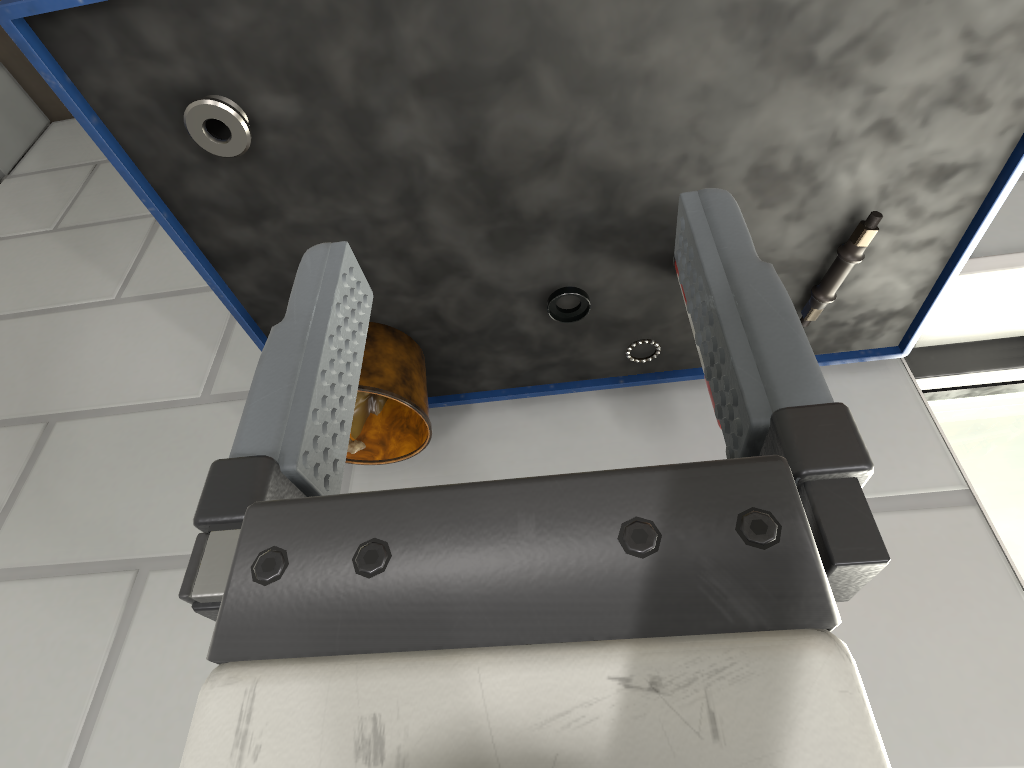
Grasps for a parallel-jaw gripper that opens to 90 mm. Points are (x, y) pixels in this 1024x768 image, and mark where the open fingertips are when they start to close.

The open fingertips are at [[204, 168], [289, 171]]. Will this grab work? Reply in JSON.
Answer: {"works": false, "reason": "misses"}

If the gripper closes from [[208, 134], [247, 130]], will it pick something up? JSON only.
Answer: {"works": false, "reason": "too_narrow"}

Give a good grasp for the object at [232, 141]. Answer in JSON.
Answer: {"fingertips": [[173, 90], [267, 148]]}

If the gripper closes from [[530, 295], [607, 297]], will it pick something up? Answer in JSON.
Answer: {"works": true}

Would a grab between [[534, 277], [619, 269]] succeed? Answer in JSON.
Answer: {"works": false, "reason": "misses"}

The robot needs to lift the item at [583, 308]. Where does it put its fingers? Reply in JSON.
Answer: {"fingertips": [[557, 331], [583, 269]]}

